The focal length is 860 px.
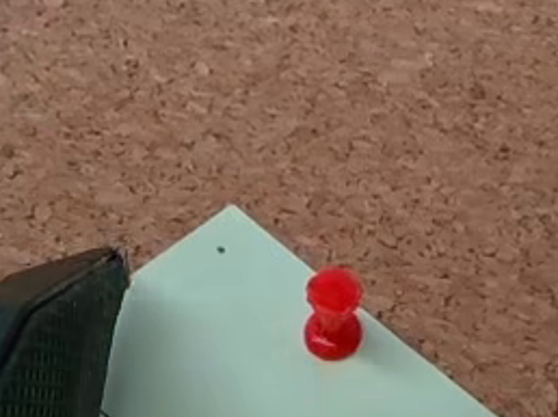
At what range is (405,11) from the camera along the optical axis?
0.511 feet

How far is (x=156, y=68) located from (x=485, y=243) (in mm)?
62

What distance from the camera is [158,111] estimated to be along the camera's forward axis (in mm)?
138

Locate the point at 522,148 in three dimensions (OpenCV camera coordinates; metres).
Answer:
(0.040, -0.010, 0.136)

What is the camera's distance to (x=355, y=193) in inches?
5.08

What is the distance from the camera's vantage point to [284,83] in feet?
0.47

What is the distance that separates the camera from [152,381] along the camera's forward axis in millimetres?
109

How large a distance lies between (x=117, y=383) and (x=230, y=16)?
7.3 centimetres

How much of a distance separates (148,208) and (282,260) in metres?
0.02

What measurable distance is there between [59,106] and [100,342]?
0.06 metres

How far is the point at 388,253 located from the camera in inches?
4.81

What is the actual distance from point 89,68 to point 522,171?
0.241 feet

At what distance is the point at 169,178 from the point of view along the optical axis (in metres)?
0.13

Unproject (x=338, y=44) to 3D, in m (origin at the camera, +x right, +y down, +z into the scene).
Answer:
(0.011, -0.029, 0.150)

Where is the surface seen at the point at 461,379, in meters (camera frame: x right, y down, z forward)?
(0.024, 0.022, 0.110)

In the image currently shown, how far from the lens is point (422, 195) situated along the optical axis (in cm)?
12.9

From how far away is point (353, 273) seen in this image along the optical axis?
120 millimetres

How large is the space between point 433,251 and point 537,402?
26 mm
